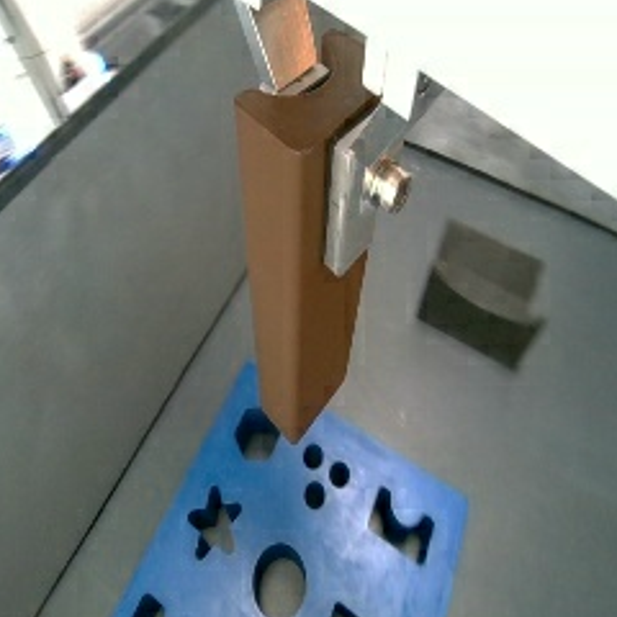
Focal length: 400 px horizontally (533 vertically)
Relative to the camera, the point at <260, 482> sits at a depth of 14 inches.
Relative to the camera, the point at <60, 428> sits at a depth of 14 inches.
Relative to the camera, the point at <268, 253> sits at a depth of 6 inches.
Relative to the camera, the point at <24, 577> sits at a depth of 13 inches.
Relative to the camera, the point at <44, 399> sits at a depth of 14 inches.
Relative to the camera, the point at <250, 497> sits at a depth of 14 inches.
